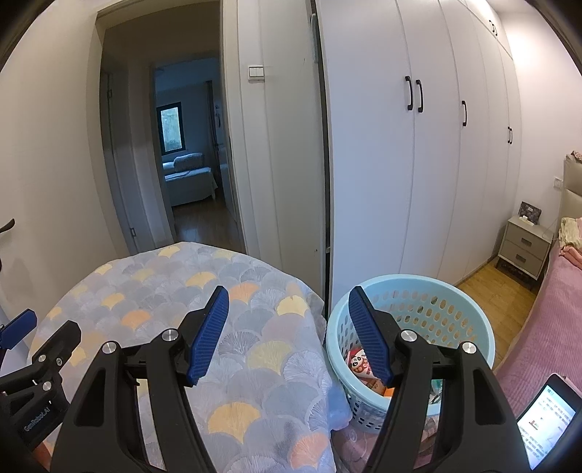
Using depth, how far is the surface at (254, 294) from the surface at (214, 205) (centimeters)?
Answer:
Roughly 336.4cm.
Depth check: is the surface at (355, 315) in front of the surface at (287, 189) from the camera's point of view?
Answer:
Yes.
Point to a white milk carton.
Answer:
Not found.
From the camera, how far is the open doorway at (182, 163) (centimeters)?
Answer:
Roughly 411.6cm.
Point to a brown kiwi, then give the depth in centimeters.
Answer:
Not in view.
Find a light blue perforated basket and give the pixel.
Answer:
(436, 291)
